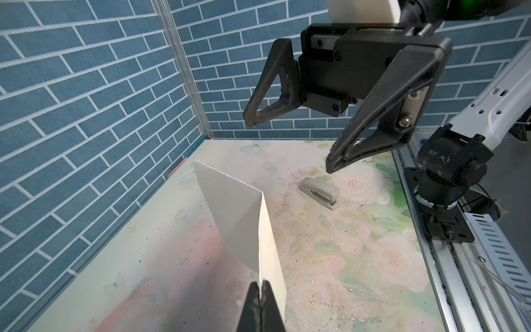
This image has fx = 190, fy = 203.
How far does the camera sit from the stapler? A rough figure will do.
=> 443 millimeters
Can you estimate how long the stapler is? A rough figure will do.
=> 97 millimeters
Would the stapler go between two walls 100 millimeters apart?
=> yes
